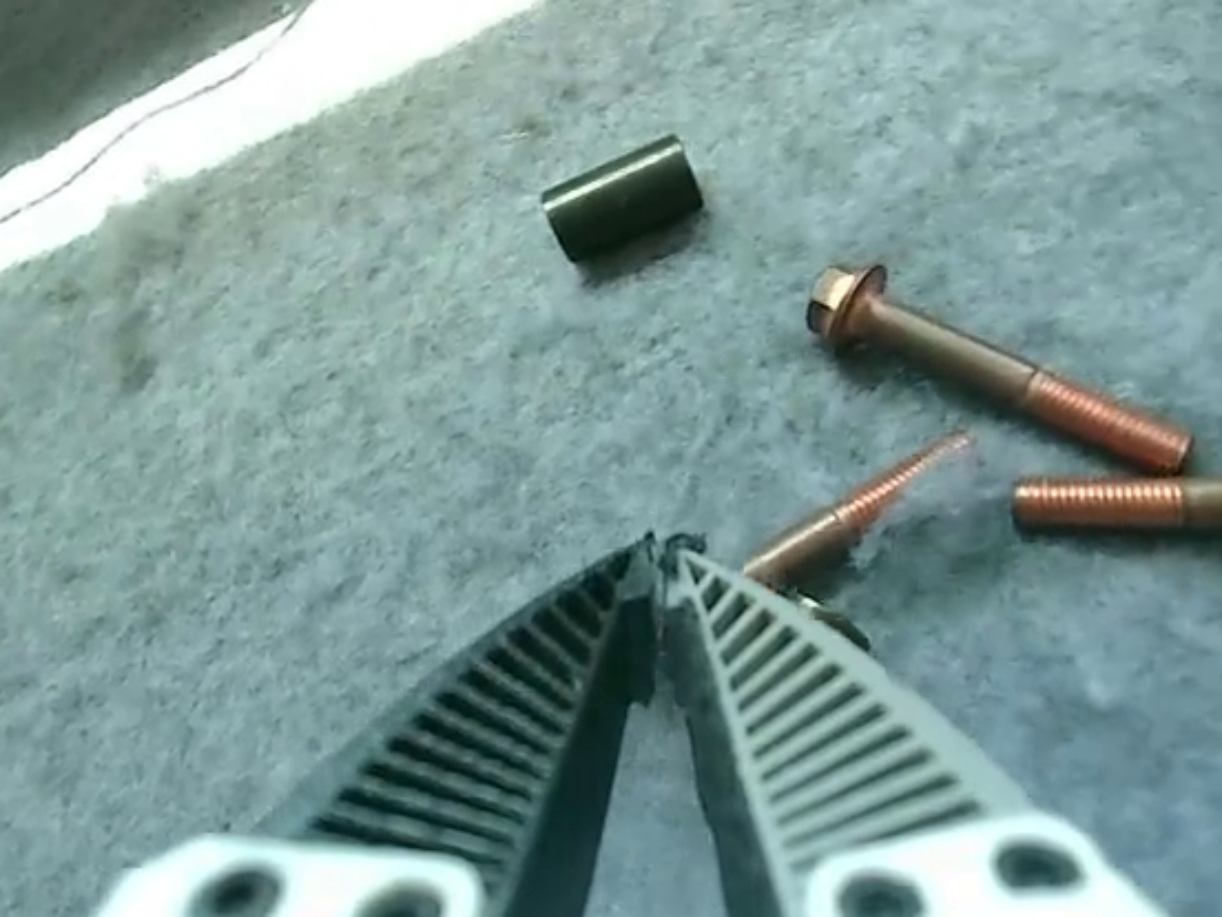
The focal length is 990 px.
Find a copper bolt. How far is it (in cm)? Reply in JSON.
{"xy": [848, 308], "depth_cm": 19.7}
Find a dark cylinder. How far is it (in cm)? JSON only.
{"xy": [643, 191], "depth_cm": 22.4}
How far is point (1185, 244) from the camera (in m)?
0.198
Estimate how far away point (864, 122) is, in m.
0.233
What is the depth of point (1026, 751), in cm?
16.5
